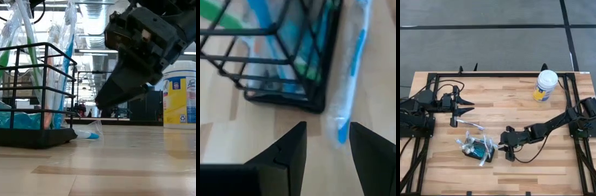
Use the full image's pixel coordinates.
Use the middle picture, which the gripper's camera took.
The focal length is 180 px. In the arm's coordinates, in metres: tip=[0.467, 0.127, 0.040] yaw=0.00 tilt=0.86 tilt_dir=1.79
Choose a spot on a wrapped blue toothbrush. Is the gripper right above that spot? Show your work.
Wrapped blue toothbrush: at (348, 81)
Going straight down, the gripper lands at: (338, 145)
Error right in the picture ≈ 0.014 m
Error up in the picture ≈ 0.057 m
Picture right, in the arm's axes = (cos(yaw), sin(yaw)) = (cos(0.00), sin(0.00)) = (1.000, 0.000)
Picture up, in the arm's axes = (-sin(yaw), cos(yaw)) = (0.000, 1.000)
Move = error right · picture right + error up · picture up = 0.014 · (1.000, 0.000) + 0.057 · (0.000, 1.000) = (0.014, 0.057) m
Target = tip + move = (0.467, 0.127) + (0.014, 0.057) = (0.481, 0.184) m
Distance to move = √(0.014² + 0.057²) = 0.059 m
Lined up (within 0.02 m)? 0.059 ≥ 0.02, so no
